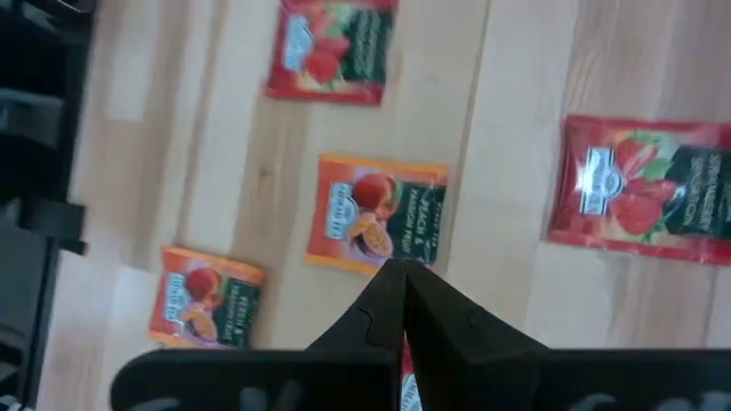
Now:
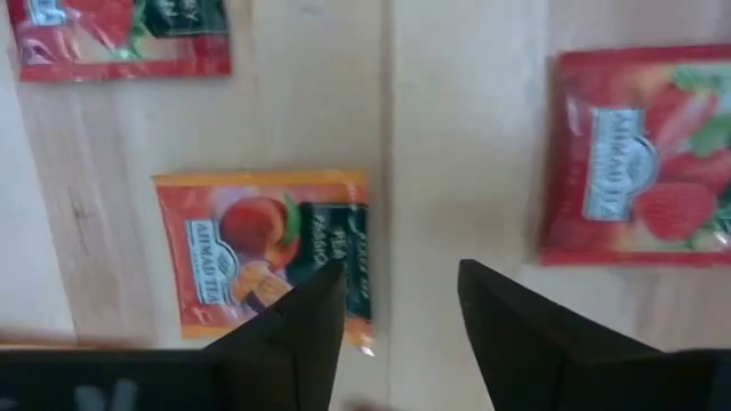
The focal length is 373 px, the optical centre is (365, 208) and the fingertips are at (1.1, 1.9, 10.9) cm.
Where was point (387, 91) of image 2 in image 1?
[467, 126]
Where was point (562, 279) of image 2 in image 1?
[564, 253]
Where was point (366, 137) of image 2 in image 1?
[451, 149]
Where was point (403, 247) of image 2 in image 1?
[463, 217]
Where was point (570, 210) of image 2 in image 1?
[571, 206]
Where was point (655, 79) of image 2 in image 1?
[621, 136]
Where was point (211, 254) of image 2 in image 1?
[342, 204]
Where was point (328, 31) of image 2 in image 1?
[439, 92]
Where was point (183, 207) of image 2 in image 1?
[333, 174]
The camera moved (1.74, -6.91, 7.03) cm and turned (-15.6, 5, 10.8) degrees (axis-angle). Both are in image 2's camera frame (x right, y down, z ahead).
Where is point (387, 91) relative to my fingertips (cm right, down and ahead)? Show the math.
Same point in image 1: (467, 126)
Lens distortion: small
Without the rotation = (467, 126) rotated by (15.6, -5, -10.8) degrees = (413, -4)
Shift in y = -4 - 91 = -95 px
Pixels from centre = -4 - 208 = -212 px
Depth = (focal length · move down - pixels from centre · move ahead) / shift = (373 · (-6.91) - (-212) · 7.03) / (-95) = (-2577.43 - (-1490.36)) / (-95) = -1087.07 / (-95) = 11.4 cm
Right of the camera = (x - centre x) · depth / focal length = (387 - 365) · 11.4 / 373 = 0.7 cm
Down from the camera = (y - centre y) · depth / focal length = (91 - 208) · 11.4 / 373 = -3.6 cm
Offset = (right, down, depth) - fingertips = (0.7, -3.6, 11.4) - (1.1, 1.9, 10.9) = (-0.4, -5.5, 0.5) cm
Between the fingers? no
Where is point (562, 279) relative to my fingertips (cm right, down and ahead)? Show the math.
Same point in image 1: (564, 253)
Lens distortion: small
Without the rotation = (564, 253) rotated by (15.6, -5, -10.8) degrees = (522, 117)
Shift in y = 117 - 279 = -162 px
Pixels from centre = 117 - 208 = -91 px
Depth = (focal length · move down - pixels from centre · move ahead) / shift = (373 · (-6.91) - (-91) · 7.03) / (-162) = (-2577.43 - (-639.73)) / (-162) = -1937.7 / (-162) = 12.0 cm
Right of the camera = (x - centre x) · depth / focal length = (562 - 365) · 12.0 / 373 = 6.3 cm
Down from the camera = (y - centre y) · depth / focal length = (279 - 208) · 12.0 / 373 = 2.3 cm
Offset = (right, down, depth) - fingertips = (6.3, 2.3, 12.0) - (1.1, 1.9, 10.9) = (5.2, 0.4, 1.1) cm
Between the fingers? no
